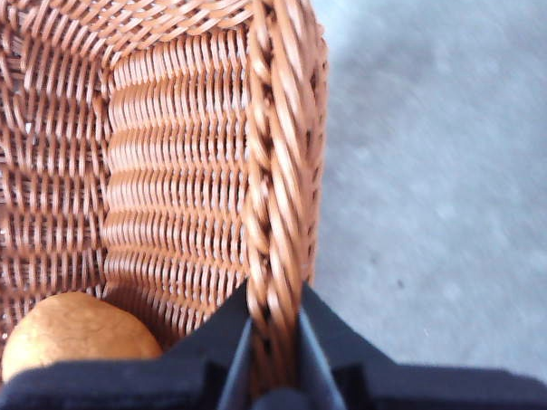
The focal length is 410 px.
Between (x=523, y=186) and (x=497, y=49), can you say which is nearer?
(x=523, y=186)

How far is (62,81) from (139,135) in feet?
0.160

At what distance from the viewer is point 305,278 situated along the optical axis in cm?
10.6

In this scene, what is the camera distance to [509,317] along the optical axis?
24.9cm

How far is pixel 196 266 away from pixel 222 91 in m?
0.077

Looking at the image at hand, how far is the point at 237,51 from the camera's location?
17.5cm

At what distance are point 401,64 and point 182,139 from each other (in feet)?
0.662

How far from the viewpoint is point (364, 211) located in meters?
0.306

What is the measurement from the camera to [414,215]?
288 mm

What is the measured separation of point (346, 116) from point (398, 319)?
6.30 inches

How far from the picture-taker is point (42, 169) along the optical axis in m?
0.211

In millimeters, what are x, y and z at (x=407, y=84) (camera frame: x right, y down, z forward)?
(101, -91, 307)

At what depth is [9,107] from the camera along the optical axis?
19.8cm

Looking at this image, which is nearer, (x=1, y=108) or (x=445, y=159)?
(x=1, y=108)

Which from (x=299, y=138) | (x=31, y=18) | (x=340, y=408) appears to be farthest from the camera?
(x=31, y=18)

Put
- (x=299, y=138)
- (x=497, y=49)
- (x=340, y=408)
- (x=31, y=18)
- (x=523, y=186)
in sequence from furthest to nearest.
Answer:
(x=497, y=49)
(x=523, y=186)
(x=31, y=18)
(x=299, y=138)
(x=340, y=408)

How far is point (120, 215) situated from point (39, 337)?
2.82 inches

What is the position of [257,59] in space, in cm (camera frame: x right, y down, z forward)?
(-0.4, -3.5, 9.7)

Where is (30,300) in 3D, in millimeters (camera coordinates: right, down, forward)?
(-120, 47, 204)

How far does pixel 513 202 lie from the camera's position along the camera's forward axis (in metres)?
0.259

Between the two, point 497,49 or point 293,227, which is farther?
point 497,49

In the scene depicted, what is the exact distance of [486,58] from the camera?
28.3 centimetres

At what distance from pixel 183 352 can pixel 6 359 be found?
0.432 ft
